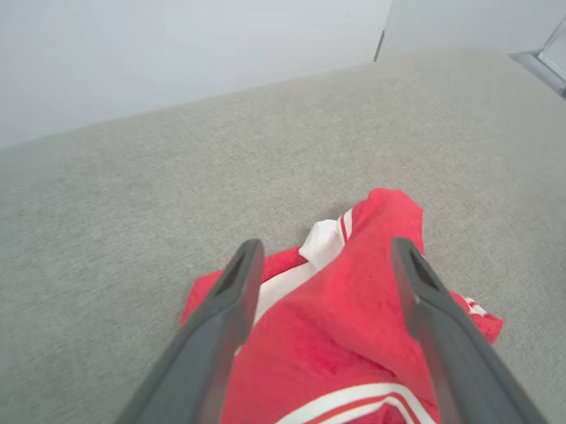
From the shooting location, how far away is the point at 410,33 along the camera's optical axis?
0.80m

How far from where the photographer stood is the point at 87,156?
0.33m

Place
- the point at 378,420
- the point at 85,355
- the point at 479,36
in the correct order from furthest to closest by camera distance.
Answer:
the point at 479,36 > the point at 85,355 > the point at 378,420

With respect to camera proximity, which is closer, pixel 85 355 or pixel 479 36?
pixel 85 355

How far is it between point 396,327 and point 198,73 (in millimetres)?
516

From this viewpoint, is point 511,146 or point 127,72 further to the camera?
point 127,72

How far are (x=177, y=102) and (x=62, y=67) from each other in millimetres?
161

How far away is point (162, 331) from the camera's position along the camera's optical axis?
0.24m

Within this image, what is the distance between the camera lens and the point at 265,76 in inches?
23.93

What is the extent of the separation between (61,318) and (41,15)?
355 millimetres

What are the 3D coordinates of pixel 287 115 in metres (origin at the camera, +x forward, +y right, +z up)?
(0.379, 0.005, 0.114)

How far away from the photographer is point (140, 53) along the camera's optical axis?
1.558 ft

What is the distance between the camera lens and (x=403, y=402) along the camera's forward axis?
16.3cm

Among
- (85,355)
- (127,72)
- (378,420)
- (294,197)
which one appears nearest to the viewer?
(378,420)

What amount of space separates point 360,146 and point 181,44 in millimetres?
328

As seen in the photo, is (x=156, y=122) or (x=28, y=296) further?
(x=156, y=122)

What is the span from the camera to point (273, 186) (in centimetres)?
31.2

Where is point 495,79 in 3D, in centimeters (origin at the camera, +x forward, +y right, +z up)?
(47.5, 35.1, 22.1)

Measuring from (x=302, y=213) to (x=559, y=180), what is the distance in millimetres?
340

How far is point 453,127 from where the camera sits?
0.39m

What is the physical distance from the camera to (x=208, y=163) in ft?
1.08

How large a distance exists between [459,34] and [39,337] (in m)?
1.13

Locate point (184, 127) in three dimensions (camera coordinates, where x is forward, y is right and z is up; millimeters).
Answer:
(360, -105, 92)
